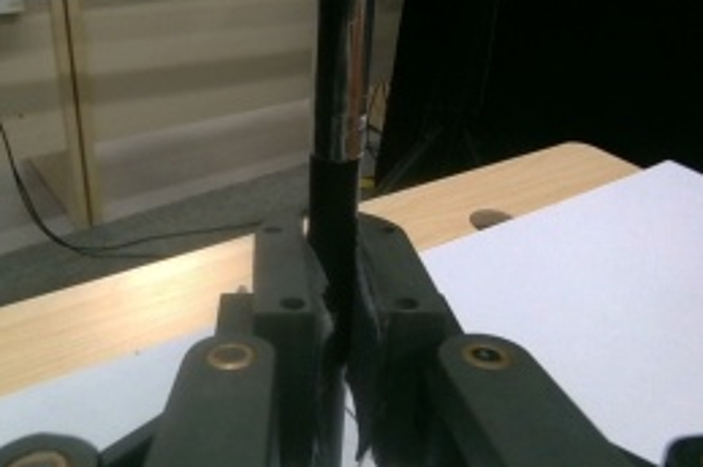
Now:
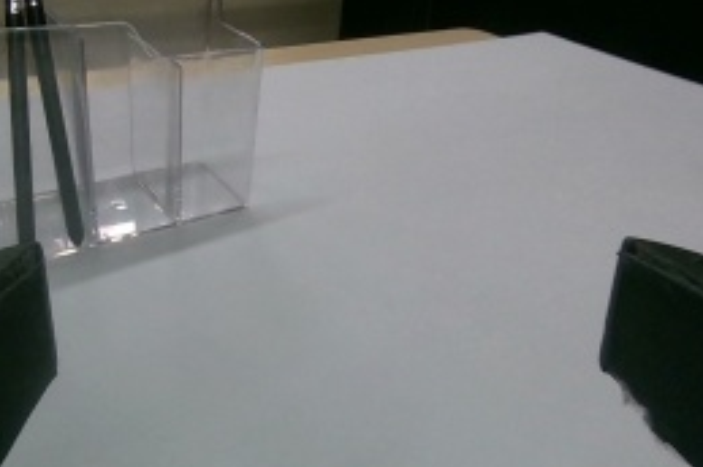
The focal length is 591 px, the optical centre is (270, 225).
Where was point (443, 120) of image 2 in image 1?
[625, 351]
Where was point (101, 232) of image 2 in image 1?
out of view
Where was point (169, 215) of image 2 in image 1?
out of view
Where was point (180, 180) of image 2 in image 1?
out of view
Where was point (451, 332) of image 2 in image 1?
out of view
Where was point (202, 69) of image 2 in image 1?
out of view
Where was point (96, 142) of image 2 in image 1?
out of view
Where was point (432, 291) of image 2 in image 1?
out of view
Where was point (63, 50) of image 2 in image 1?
out of view
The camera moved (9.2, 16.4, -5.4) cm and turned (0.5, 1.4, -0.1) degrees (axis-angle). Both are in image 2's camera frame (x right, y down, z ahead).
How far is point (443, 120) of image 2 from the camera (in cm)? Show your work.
Match in image 1: (625, 351)
Lens distortion: small
Corrected for the turn = (625, 351) rotated by (-0.5, -1.4, 0.1) degrees = (606, 355)
Disparity in y = 355 - 120 = 235 px
Pixels from centre = 355 - 225 = 130 px
Depth = (focal length × move down - pixels from centre × move ahead) / disparity = (591 × 16.4 - 130 × (-5.4)) / 235 = (9692.4 - (-702)) / 235 = 10394.4 / 235 = 44.2 cm
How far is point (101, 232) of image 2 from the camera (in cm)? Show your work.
Match in image 1: out of view, so can't triangulate
Depth ≈ 26.5 cm
